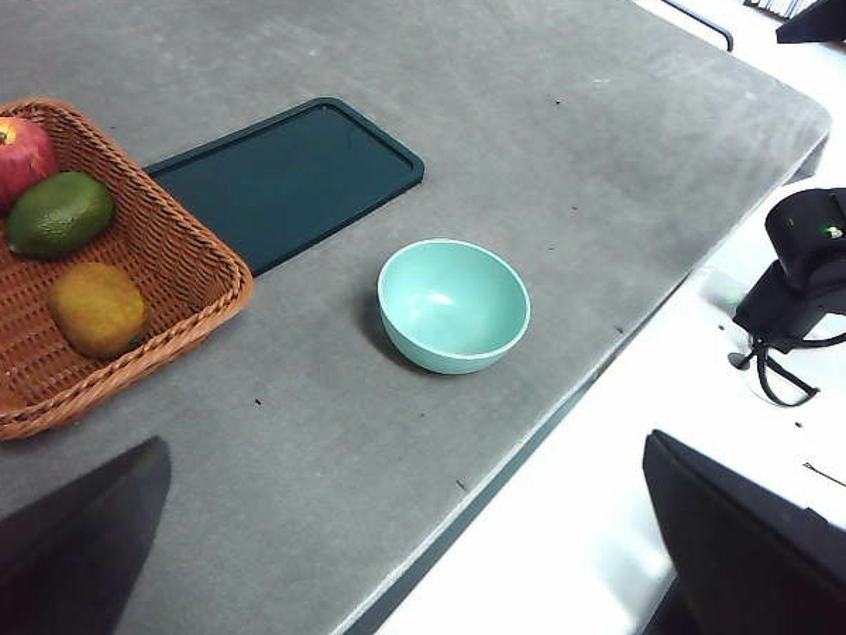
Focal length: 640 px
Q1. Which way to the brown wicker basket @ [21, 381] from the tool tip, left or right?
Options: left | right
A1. left

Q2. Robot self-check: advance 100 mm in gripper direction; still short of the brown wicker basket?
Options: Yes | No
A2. Yes

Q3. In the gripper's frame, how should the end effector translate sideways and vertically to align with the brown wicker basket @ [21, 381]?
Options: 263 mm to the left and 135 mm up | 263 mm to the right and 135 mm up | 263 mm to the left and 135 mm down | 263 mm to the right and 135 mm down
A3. 263 mm to the left and 135 mm down

